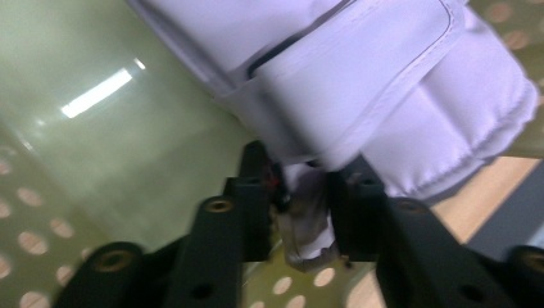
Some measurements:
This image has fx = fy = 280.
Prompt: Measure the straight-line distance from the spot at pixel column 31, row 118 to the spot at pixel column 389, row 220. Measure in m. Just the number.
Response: 0.14

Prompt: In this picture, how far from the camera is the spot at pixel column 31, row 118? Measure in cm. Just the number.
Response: 11

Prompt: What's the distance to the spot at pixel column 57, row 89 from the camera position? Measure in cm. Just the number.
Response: 12

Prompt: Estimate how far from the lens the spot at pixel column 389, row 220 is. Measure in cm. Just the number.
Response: 6

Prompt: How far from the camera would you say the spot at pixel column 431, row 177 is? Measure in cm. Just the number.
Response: 10

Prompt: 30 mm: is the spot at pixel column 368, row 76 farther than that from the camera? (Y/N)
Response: Y

